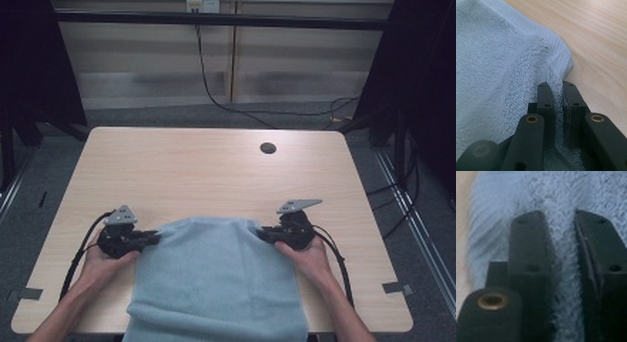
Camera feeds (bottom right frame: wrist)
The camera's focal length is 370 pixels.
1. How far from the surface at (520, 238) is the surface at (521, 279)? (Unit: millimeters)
~16 mm
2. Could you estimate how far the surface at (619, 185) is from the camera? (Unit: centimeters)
~13.1 cm
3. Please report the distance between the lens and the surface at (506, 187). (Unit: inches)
~4.8 in
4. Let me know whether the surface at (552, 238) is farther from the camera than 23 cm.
nope
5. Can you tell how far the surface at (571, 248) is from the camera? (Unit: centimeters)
~10.0 cm
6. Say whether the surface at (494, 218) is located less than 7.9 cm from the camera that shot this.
nope
